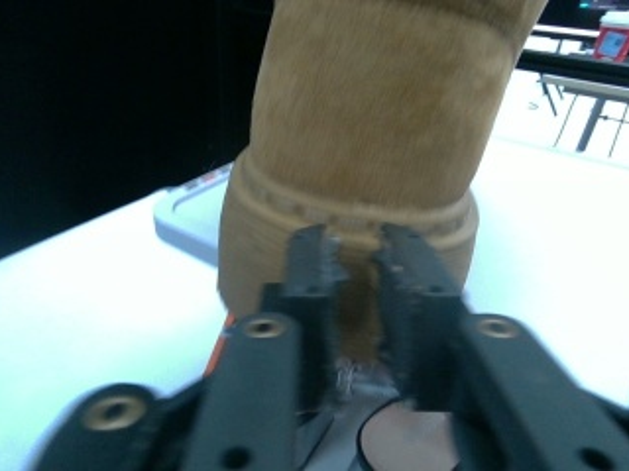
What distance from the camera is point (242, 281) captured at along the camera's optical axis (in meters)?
0.127

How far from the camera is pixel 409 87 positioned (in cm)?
11.2

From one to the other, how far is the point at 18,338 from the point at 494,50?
402 millimetres

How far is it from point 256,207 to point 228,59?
1397 millimetres

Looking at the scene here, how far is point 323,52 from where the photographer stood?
11.4cm

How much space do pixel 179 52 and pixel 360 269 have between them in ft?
4.792

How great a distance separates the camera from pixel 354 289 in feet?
0.351

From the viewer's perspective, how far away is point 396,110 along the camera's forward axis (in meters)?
0.115

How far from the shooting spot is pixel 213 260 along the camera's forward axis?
0.186m

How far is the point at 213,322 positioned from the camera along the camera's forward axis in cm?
38.4

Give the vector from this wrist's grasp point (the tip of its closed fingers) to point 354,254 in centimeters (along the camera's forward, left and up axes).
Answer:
(-0.8, -0.1, 0.2)

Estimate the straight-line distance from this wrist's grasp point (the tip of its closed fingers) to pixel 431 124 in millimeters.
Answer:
43

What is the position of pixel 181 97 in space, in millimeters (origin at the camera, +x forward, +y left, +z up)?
(1434, 446, 467)

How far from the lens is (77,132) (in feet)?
3.727

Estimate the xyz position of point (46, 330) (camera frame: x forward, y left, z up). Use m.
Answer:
(0.363, 0.229, -0.081)

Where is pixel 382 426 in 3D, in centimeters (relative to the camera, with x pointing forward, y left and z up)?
(23.8, -3.8, -10.7)

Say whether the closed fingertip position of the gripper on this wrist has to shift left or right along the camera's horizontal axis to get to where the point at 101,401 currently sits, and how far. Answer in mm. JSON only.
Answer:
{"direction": "left", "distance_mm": 39}

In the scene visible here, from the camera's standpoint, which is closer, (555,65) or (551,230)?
(551,230)

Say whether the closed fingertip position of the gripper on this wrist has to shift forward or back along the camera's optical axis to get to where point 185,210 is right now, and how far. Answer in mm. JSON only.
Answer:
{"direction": "forward", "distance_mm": 100}

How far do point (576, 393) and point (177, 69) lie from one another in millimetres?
1517

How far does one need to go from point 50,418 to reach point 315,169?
0.302 m

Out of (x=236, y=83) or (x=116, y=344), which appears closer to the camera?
(x=116, y=344)

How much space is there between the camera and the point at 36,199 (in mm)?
1075

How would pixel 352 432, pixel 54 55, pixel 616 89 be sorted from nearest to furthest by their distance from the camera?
pixel 352 432 < pixel 616 89 < pixel 54 55

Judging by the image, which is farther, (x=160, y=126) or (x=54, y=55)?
(x=160, y=126)

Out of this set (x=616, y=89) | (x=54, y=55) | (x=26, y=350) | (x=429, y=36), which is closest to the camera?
(x=429, y=36)

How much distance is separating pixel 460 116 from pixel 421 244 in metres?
0.045
